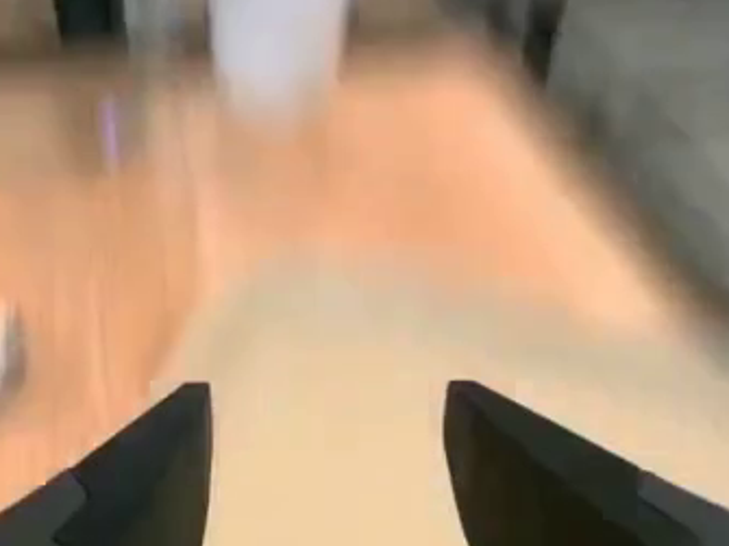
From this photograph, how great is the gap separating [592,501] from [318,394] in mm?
309

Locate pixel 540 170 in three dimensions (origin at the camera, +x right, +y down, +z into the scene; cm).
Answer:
(12.3, -7.3, 53.3)

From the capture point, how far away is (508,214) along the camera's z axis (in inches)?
19.46

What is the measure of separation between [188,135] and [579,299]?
0.294 m

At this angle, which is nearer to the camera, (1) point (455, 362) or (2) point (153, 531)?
(2) point (153, 531)

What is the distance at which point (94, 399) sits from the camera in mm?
350

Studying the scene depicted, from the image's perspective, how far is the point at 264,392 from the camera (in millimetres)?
369

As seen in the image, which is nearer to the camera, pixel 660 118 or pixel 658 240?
pixel 658 240

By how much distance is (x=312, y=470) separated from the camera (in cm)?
34.2

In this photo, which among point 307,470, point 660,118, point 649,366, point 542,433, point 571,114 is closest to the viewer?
point 542,433

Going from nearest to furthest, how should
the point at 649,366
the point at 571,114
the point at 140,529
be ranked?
the point at 140,529, the point at 649,366, the point at 571,114

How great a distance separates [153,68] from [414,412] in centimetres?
37.7

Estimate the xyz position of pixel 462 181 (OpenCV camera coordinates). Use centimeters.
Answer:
(6.6, -6.4, 51.3)

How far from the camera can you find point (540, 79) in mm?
617

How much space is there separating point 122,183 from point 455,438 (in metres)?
0.418

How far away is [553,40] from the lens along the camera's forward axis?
644 millimetres

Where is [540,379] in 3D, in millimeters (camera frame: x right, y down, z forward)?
(94, 59, 401)

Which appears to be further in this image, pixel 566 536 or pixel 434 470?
pixel 434 470

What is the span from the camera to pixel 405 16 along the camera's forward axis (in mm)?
672

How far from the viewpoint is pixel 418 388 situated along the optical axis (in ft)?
1.262

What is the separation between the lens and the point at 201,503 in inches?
3.53

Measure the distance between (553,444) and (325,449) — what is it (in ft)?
0.912

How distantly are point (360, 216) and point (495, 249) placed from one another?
0.291ft
